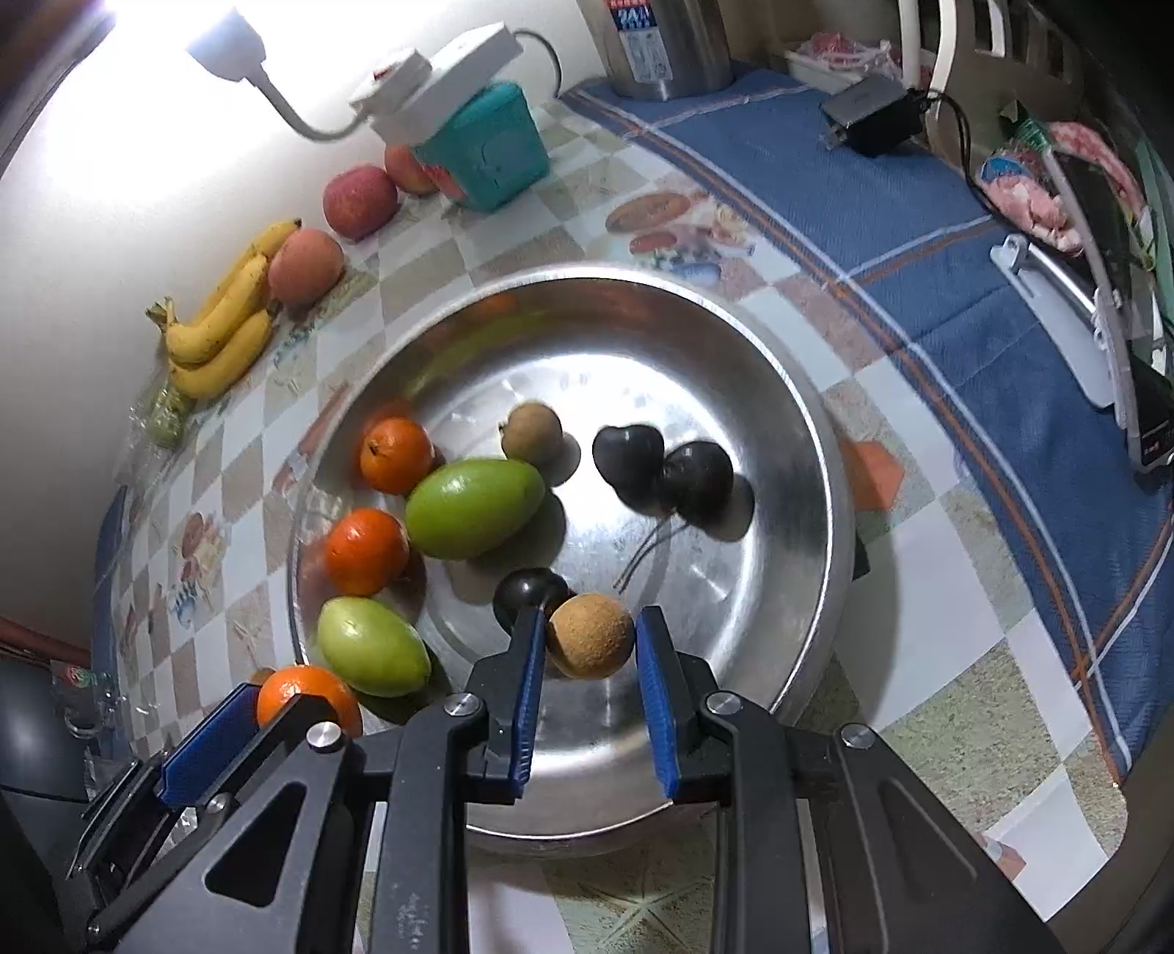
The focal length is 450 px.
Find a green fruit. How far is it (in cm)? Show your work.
Location: (467, 508)
Endpoints: (453, 463), (494, 546)
Apparent span = √((494 - 453)² + (546 - 463)²) = 93 px
Actual span ≈ 3.5 cm
Distance from the camera = focal length × actual span / apparent span = 450 × 3.5 / 93 = 16.9 cm
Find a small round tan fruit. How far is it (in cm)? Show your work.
Location: (588, 634)
Endpoints: (591, 593), (591, 678)
Apparent span = 678 - 593 = 85 px
Actual span ≈ 2.4 cm
Distance from the camera = focal length × actual span / apparent span = 450 × 2.4 / 85 = 12.7 cm
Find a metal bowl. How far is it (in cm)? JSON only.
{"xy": [613, 346], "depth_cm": 19.1}
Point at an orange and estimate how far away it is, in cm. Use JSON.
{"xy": [365, 544], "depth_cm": 16.9}
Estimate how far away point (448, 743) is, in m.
0.068
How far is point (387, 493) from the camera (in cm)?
19.7
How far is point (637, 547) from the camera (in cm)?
16.7
